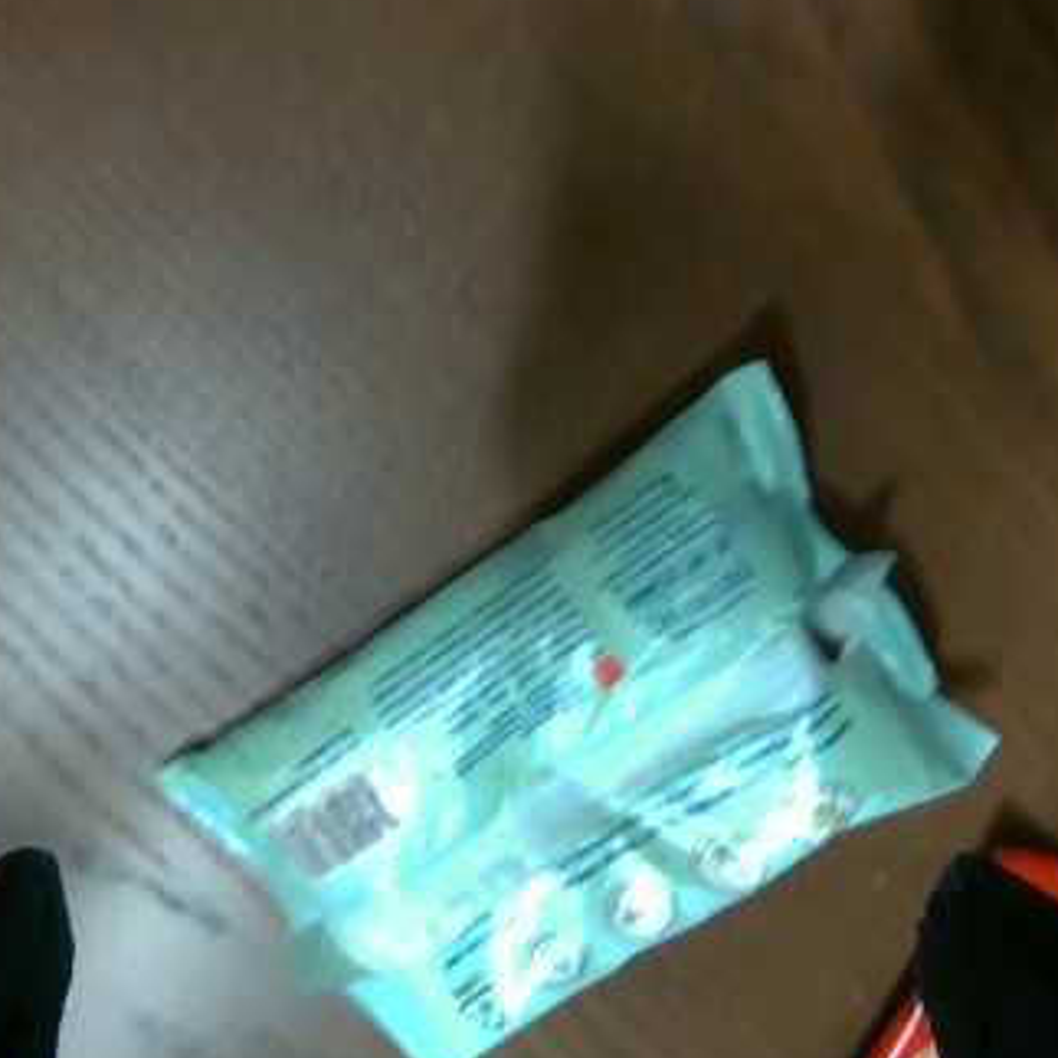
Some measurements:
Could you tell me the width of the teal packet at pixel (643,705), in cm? Roughly 7.5 cm.
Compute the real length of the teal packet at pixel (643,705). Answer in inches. Probably 5.2 in.
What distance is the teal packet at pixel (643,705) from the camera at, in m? Estimated at 0.184 m.
